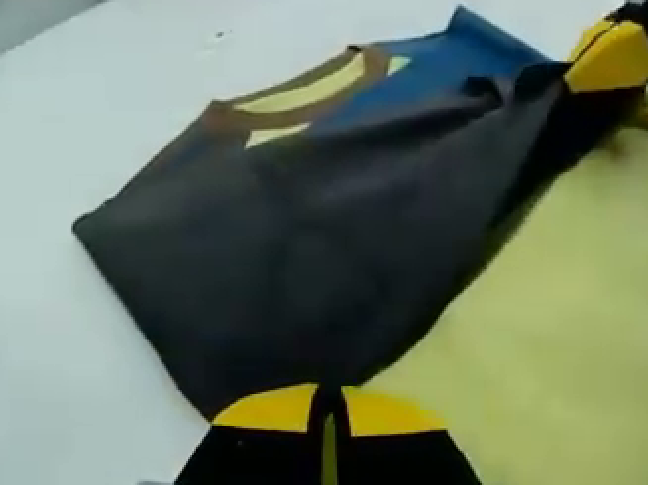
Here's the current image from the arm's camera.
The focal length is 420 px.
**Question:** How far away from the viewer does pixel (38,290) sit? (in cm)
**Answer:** 17 centimetres.

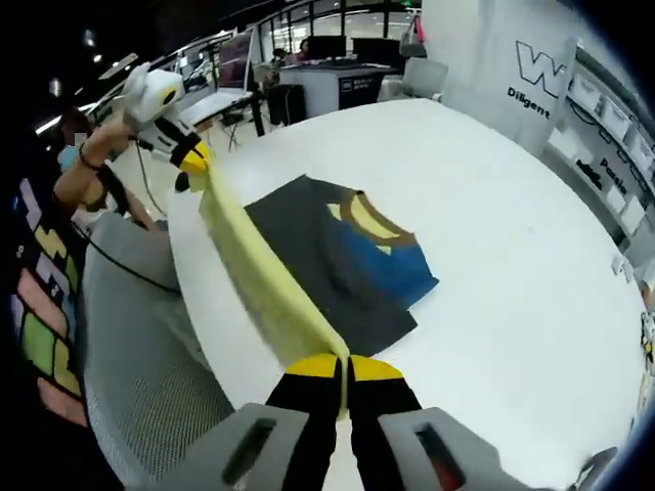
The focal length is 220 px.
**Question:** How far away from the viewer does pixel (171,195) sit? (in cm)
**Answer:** 42 centimetres.

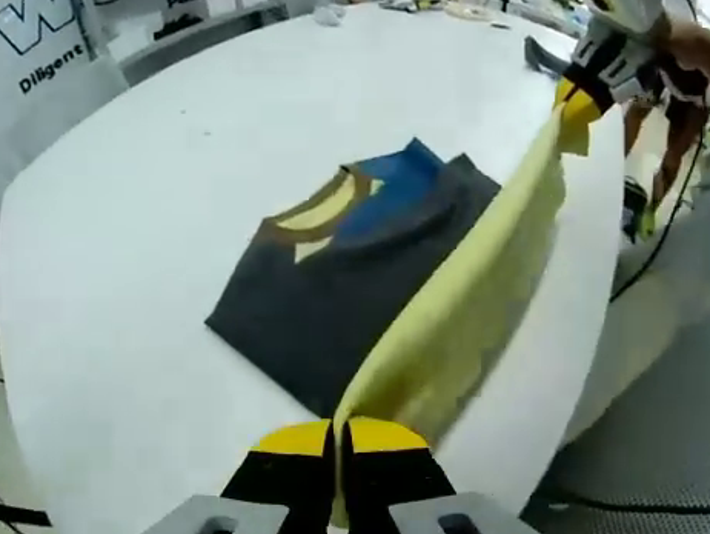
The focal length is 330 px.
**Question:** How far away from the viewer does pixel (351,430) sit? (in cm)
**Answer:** 10 centimetres.

